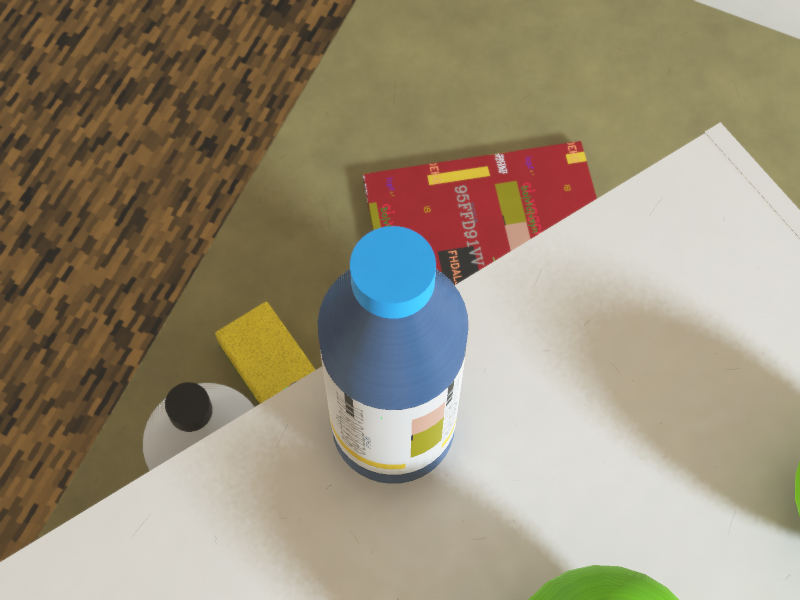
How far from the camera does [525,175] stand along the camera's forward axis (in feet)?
4.11

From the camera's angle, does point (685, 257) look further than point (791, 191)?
No

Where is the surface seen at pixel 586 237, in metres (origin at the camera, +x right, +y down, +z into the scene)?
(0.094, -0.032, 0.635)

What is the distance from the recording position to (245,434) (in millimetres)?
591

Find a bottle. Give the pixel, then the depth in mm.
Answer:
(393, 357), 460 mm

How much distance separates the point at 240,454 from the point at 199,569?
56 mm

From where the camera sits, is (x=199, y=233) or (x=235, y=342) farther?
(x=199, y=233)

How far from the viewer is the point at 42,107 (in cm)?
210.9

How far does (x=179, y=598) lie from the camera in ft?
1.84

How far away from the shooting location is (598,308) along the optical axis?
61.9 cm

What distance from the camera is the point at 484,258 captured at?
3.987 ft

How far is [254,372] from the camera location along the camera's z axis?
115.0 centimetres

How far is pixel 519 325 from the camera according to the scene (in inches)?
24.22

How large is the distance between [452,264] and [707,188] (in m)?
0.58

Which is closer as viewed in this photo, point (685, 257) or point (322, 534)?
point (322, 534)

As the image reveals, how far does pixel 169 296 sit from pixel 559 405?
1.44 meters

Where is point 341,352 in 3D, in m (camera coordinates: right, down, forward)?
(-0.022, 0.020, 0.470)

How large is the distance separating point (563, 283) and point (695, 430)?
3.79 inches
